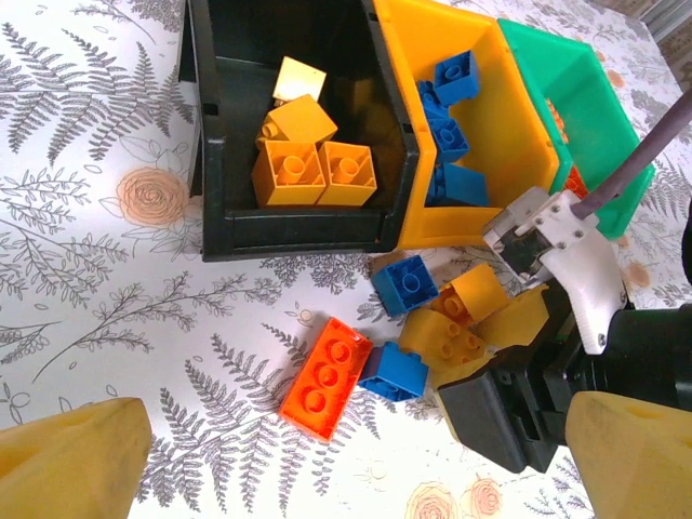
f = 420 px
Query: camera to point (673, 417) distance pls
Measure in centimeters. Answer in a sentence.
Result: The range from the camera to point (673, 417) is 7.6 cm.
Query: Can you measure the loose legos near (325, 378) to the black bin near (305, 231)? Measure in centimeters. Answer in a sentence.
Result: The straight-line distance between the loose legos near (325, 378) and the black bin near (305, 231) is 8.6 cm.
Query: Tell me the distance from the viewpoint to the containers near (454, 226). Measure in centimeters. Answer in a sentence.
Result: The depth of the containers near (454, 226) is 28.7 cm.
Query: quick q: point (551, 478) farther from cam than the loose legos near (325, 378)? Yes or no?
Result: Yes.
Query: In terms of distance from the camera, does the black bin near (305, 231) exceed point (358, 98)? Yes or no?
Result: No.
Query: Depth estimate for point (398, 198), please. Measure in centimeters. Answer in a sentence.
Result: The z-distance from the camera to point (398, 198) is 25.3 cm.
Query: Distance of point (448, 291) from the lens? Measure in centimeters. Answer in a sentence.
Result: The distance from the camera to point (448, 291) is 29.2 cm.
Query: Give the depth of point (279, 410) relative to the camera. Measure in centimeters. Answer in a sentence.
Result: The photo places point (279, 410) at a depth of 22.3 cm.
